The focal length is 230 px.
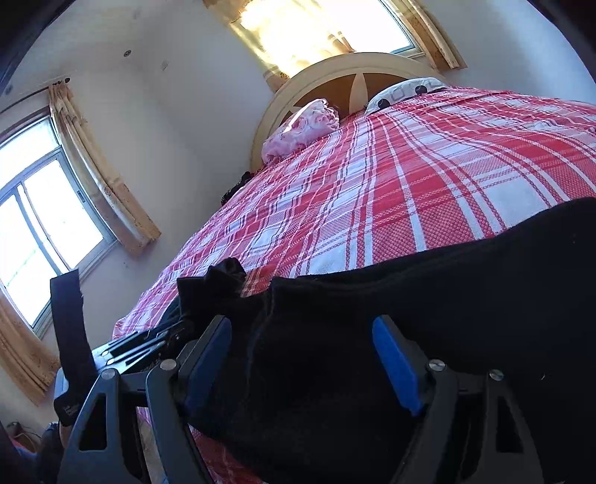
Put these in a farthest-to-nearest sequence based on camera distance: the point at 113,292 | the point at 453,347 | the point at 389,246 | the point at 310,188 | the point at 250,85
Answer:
the point at 250,85 → the point at 113,292 → the point at 310,188 → the point at 389,246 → the point at 453,347

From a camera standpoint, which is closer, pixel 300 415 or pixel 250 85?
pixel 300 415

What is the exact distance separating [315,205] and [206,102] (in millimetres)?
1913

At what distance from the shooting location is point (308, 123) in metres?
1.159

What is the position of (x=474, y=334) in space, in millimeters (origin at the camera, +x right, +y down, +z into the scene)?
(82, 37, 80)

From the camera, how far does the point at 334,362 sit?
0.379 feet

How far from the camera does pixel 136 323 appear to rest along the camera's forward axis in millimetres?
454

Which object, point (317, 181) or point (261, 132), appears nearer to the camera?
point (317, 181)

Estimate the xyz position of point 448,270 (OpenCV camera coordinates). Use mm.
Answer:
(77, 7, 102)

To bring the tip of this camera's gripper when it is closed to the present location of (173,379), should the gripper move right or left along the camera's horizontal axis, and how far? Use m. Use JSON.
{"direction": "left", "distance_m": 0.044}

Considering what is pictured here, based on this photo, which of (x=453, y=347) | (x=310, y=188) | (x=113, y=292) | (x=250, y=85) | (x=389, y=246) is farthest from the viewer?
(x=250, y=85)

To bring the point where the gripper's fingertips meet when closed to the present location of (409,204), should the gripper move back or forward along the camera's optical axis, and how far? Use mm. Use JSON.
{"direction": "forward", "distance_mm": 49}

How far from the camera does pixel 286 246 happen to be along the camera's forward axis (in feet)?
1.001

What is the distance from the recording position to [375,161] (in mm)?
388

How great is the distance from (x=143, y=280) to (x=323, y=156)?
1.342 meters

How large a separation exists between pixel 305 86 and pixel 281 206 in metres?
1.466

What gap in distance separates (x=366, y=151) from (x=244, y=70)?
1622mm

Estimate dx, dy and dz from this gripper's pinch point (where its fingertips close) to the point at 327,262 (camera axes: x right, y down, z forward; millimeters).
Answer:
(23, -32, 70)

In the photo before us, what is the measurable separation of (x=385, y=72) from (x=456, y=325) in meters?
1.794

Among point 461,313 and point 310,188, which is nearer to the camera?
point 461,313

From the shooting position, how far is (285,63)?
129.2 cm

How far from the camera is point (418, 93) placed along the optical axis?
93.2cm

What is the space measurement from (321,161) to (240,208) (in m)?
0.299

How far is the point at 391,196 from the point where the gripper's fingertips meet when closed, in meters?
0.155

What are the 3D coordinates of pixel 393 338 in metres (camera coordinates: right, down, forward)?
(0.040, 0.035, 0.088)

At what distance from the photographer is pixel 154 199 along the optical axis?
142.5 centimetres

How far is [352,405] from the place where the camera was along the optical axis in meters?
0.094
